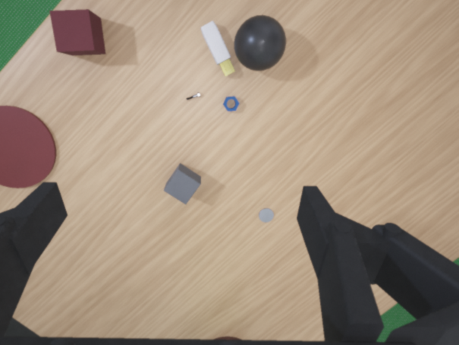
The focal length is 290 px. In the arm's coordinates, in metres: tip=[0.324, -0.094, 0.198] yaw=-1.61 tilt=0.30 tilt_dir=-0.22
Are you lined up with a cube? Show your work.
Cube: at (183, 184)
Where the gripper would land: (194, 125)
Gap right in the picture: about -0.012 m
Gap up in the picture: about -0.062 m
Picture right, in the arm's axes = (cos(yaw), sin(yaw)) = (cos(-1.61), sin(-1.61)) = (-0.039, -0.999)
Picture up, in the arm's axes = (-sin(yaw), cos(yaw)) = (0.999, -0.039)
Move = gap right * picture right + gap up * picture up = -0.012 * (-0.039, -0.999) + (-0.062) * (0.999, -0.039) = (-0.061, 0.014) m
Goal = tip + move = (0.324, -0.094) + (-0.061, 0.014) = (0.263, -0.080) m
Length of the move = sqrt((-0.061)^2 + 0.014^2) = 0.063 m
Lined up (within 0.02 m)? 0.063 >= 0.02, so no
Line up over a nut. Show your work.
Nut: at (235, 106)
Where the gripper would land: (194, 125)
Gap right in the picture: about 0.048 m
Gap up in the picture: about 0.025 m
Picture right, in the arm's axes = (cos(yaw), sin(yaw)) = (cos(-1.61), sin(-1.61)) = (-0.039, -0.999)
Picture up, in the arm's axes = (-sin(yaw), cos(yaw)) = (0.999, -0.039)
Move = gap right * picture right + gap up * picture up = 0.048 * (-0.039, -0.999) + 0.025 * (0.999, -0.039) = (0.023, -0.049) m
Goal = tip + move = (0.324, -0.094) + (0.023, -0.049) = (0.347, -0.143) m
Length of the move = sqrt(0.023^2 + (-0.049)^2) = 0.054 m
Lined up to begin with (within 0.02 m)? 0.054 >= 0.02, so no
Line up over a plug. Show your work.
Plug: at (217, 47)
Where the gripper would land: (194, 125)
Gap right in the picture: about 0.026 m
Gap up in the picture: about 0.085 m
Picture right, in the arm's axes = (cos(yaw), sin(yaw)) = (cos(-1.61), sin(-1.61)) = (-0.039, -0.999)
Picture up, in the arm's axes = (-sin(yaw), cos(yaw)) = (0.999, -0.039)
Move = gap right * picture right + gap up * picture up = 0.026 * (-0.039, -0.999) + 0.085 * (0.999, -0.039) = (0.084, -0.029) m
Goal = tip + move = (0.324, -0.094) + (0.084, -0.029) = (0.408, -0.123) m
Length of the move = sqrt(0.084^2 + (-0.029)^2) = 0.089 m
Lined up to begin with (within 0.02 m)? 0.089 >= 0.02, so no
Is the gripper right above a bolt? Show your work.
Bolt: at (193, 96)
Where the gripper would land: (194, 125)
Gap right in the picture: about 0.001 m
Gap up in the picture: about 0.034 m
Picture right, in the arm's axes = (cos(yaw), sin(yaw)) = (cos(-1.61), sin(-1.61)) = (-0.039, -0.999)
Picture up, in the arm's axes = (-sin(yaw), cos(yaw)) = (0.999, -0.039)
Move = gap right * picture right + gap up * picture up = 0.001 * (-0.039, -0.999) + 0.034 * (0.999, -0.039) = (0.034, -0.002) m
Goal = tip + move = (0.324, -0.094) + (0.034, -0.002) = (0.358, -0.096) m
Length of the move = sqrt(0.034^2 + (-0.002)^2) = 0.034 m
Lined up (within 0.02 m)? 0.034 >= 0.02, so no
